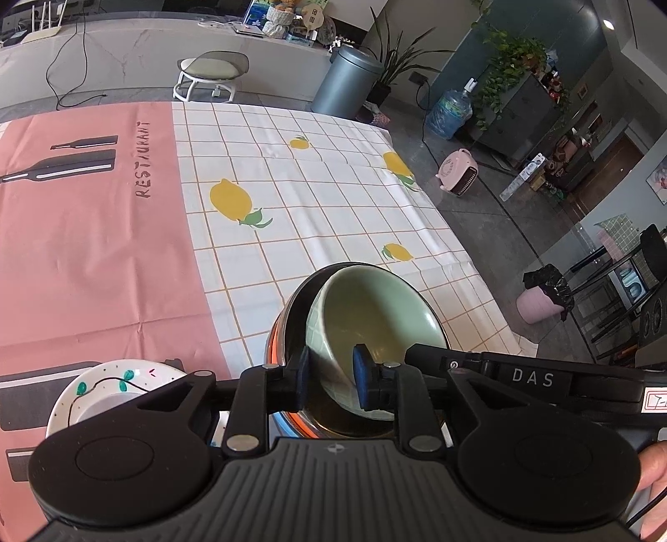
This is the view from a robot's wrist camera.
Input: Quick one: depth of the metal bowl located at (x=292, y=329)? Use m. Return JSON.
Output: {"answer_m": 0.155}
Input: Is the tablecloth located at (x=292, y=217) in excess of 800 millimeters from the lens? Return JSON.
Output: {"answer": false}
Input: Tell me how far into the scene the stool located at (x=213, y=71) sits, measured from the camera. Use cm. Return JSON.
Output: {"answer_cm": 92.3}
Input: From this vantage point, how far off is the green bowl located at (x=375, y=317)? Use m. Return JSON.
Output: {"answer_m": 0.201}
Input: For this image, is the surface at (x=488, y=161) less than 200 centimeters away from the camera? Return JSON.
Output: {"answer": false}
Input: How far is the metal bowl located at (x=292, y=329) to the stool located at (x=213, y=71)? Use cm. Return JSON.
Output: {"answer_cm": 119.9}
